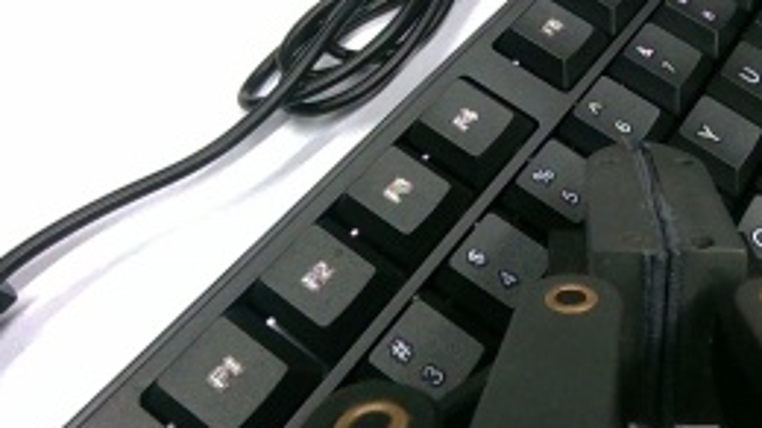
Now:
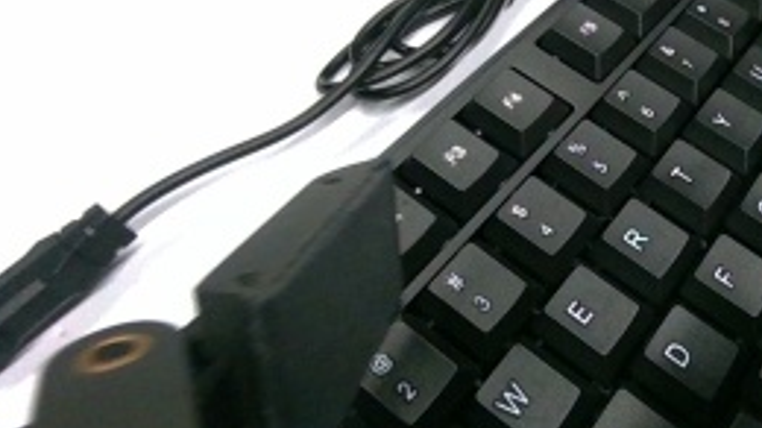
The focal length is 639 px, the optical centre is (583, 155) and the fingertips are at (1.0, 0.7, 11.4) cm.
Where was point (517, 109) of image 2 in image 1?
[471, 130]
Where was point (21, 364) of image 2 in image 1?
out of view
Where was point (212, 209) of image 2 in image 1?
[115, 256]
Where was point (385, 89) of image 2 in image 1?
[321, 102]
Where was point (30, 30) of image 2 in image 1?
out of view
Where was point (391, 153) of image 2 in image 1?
[323, 189]
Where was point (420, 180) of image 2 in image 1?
[358, 222]
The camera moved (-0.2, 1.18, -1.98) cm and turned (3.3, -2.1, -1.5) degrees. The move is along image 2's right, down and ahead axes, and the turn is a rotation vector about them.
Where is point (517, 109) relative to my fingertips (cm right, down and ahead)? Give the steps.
Match in image 1: (471, 130)
Lens distortion: small
Corrected for the turn = (471, 130) rotated by (-3.3, 2.1, 1.5) degrees = (495, 164)
Disparity in y = 164 − 109 = 55 px
Pixels from centre = 164 − 155 = 9 px
Depth = (focal length × move down − pixels from centre × move ahead) ÷ disparity = (639 × 1.18 − 9 × (-1.98)) ÷ 55 = (754.02 − (-17.82)) ÷ 55 = 771.84 ÷ 55 = 14.0 cm
Right of the camera = (x − centre x) × depth ÷ focal length = (517 − 583) × 14.0 ÷ 639 = -1.4 cm
Down from the camera = (y − centre y) × depth ÷ focal length = (109 − 155) × 14.0 ÷ 639 = -1.0 cm
From the fingertips = (right, down, depth) − fingertips = (-1.4, -1.0, 14.0) − (1.0, 0.7, 11.4) = (-2.4, -1.7, 2.6) cm
Would closing now pinch that exact spot? no
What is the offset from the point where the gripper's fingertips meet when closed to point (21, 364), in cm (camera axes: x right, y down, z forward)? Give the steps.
Match in image 1: out of view, so can't triangulate
Estimated depth ≈ 12.1 cm
Right of the camera ≈ -10.8 cm
Down from the camera ≈ 4.0 cm
From the fingertips = (right, down, depth) − fingertips = (-10.8, 4.0, 12.1) − (1.0, 0.7, 11.4) = (-11.8, 3.3, 0.7) cm
Would closing now pinch that exact spot? no
